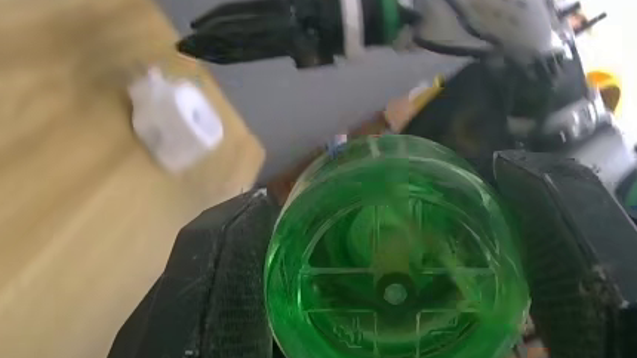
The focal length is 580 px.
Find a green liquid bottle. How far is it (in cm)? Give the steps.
Position in the image: (399, 292)
Endpoints: (267, 306), (513, 241)
Size in pixels = √((513 − 267)² + (306 − 241)²) = 254 px
Real size ≈ 4.1 cm
Distance = focal length × real size ÷ size in pixels = 580 × 4.1 ÷ 254 = 9.4 cm
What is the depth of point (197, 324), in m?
0.065
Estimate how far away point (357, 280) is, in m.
0.097
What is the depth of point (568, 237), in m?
0.073
